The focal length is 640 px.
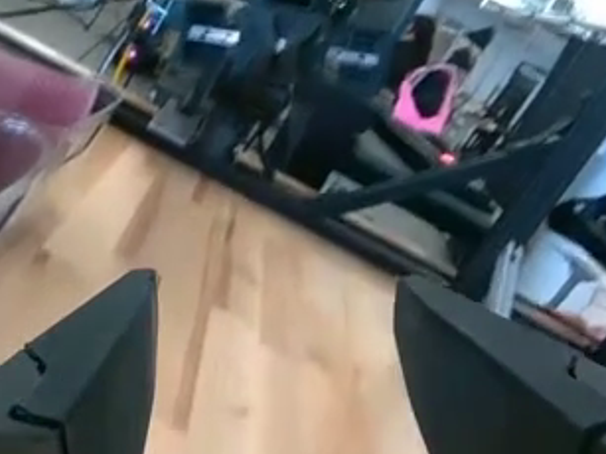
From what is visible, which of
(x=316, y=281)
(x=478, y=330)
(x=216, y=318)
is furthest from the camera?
(x=316, y=281)

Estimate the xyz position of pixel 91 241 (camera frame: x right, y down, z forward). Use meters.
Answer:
(-0.136, 0.009, 0.398)

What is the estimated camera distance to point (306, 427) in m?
0.371

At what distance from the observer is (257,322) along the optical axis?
0.427 m

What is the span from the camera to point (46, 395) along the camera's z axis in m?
0.062

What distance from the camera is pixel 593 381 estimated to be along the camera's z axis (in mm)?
75

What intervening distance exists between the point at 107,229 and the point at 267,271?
131mm

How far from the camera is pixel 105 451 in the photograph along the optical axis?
0.239 ft

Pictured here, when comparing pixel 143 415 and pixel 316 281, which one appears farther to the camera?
pixel 316 281

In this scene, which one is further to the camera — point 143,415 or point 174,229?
point 174,229

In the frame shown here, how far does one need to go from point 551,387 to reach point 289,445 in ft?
0.972

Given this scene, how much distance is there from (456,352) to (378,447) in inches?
12.79

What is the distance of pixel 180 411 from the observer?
0.324 meters

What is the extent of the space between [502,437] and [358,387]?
1.185ft

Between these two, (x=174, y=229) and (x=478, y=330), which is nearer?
(x=478, y=330)

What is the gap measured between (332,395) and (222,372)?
79mm

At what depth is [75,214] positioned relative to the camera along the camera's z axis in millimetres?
413

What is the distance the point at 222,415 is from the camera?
0.339 m

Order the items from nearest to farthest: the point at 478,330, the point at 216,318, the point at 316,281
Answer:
the point at 478,330 < the point at 216,318 < the point at 316,281

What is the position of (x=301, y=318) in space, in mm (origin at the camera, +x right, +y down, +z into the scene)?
(-3, 65, 463)

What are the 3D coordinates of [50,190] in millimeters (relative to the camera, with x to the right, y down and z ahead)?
(-173, -25, 419)

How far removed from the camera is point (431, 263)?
698mm

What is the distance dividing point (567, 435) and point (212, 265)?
0.396m
